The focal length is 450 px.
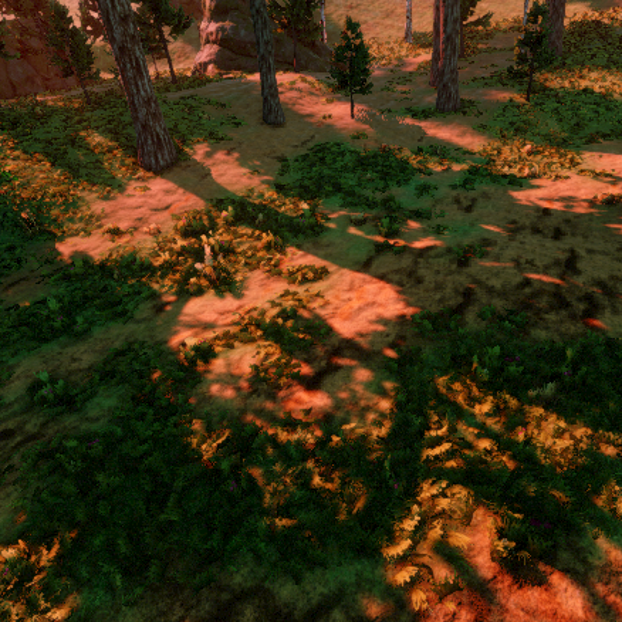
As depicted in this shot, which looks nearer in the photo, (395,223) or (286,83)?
(395,223)

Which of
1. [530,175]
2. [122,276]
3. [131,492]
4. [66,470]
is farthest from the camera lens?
[530,175]

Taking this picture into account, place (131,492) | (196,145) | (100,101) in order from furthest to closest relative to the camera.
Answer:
(100,101)
(196,145)
(131,492)

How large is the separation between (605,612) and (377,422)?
3208mm

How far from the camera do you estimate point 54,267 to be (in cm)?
1208

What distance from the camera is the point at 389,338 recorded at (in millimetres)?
7873

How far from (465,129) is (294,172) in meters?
8.45

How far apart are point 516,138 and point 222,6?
1941 cm

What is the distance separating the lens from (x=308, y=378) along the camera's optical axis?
7.35m

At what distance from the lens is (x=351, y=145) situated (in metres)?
18.1

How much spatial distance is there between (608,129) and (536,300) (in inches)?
603

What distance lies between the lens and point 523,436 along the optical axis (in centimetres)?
542

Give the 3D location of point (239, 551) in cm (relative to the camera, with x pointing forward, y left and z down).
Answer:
(499, 79, 271)

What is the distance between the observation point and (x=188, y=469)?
6.08 metres

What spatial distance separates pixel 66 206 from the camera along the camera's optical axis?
46.9 ft

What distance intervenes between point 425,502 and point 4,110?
24.4m

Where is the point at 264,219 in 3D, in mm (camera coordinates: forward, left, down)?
(13258, 1279, -2569)

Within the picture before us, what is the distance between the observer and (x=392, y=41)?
3344 cm

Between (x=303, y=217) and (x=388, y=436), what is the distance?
7974 mm

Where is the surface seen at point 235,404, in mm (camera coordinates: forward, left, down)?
(7109, 1172, 1480)

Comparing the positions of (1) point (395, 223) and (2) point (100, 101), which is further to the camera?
(2) point (100, 101)

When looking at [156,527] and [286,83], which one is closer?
[156,527]

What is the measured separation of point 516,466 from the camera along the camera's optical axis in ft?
17.0
